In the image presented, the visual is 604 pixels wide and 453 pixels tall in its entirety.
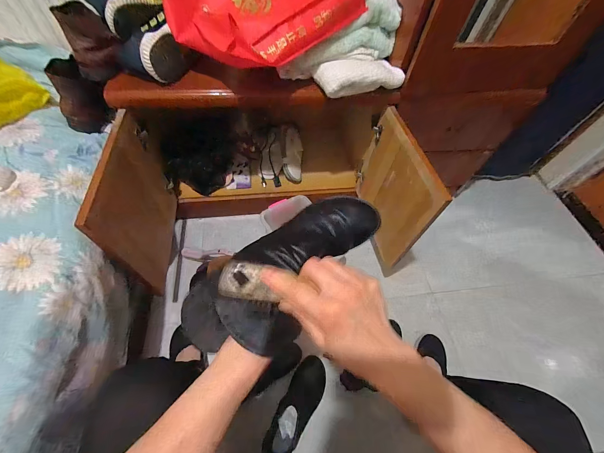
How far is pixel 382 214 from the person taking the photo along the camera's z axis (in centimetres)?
80.8

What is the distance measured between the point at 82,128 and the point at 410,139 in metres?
0.78

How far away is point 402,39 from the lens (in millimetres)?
642

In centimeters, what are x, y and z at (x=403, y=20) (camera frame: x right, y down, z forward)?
(24.0, -48.8, 62.2)

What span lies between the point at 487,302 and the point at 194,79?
1.18 meters

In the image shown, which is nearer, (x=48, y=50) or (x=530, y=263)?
(x=48, y=50)

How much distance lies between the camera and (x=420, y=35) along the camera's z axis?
0.57 meters

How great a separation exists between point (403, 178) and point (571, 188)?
1023 mm

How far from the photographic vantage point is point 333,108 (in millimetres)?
977

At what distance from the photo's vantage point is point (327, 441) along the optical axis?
702 millimetres

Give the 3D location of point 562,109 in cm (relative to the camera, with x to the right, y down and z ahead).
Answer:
(94.7, -42.4, 95.5)

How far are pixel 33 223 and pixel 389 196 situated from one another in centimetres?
80.5

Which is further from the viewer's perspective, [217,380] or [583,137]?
[583,137]

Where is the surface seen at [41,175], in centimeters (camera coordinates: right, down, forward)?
(-52.2, -10.2, 52.8)

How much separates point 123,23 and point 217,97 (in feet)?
1.02

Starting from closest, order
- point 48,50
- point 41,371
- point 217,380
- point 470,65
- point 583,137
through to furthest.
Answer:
point 217,380 → point 41,371 → point 48,50 → point 470,65 → point 583,137

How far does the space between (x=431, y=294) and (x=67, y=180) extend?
3.486ft

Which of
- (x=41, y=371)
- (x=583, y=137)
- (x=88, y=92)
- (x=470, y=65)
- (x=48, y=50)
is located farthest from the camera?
(x=583, y=137)

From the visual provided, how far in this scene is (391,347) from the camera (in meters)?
0.25

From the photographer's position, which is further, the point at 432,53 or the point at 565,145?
the point at 565,145

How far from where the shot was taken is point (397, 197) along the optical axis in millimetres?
721

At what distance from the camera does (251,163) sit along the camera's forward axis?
3.409ft

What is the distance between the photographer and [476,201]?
3.715ft
